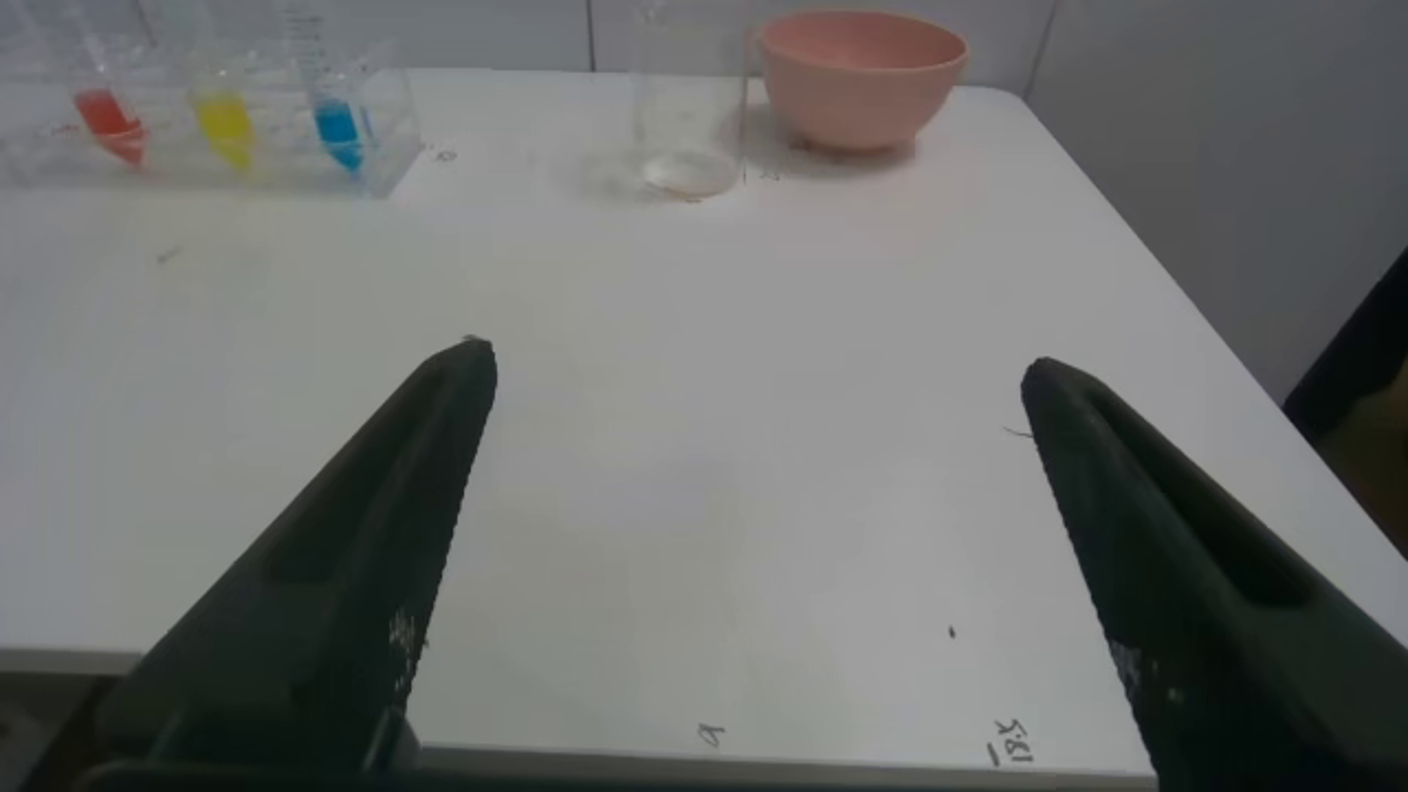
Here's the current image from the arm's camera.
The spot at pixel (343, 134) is 38 mm above the table.
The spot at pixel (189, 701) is 156 mm above the table.
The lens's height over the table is 218 mm.
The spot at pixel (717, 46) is 93 mm above the table.
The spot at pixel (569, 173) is 0 mm above the table.
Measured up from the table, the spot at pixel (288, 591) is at 154 mm.
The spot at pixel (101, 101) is 51 mm above the table.
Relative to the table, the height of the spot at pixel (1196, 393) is 0 mm.
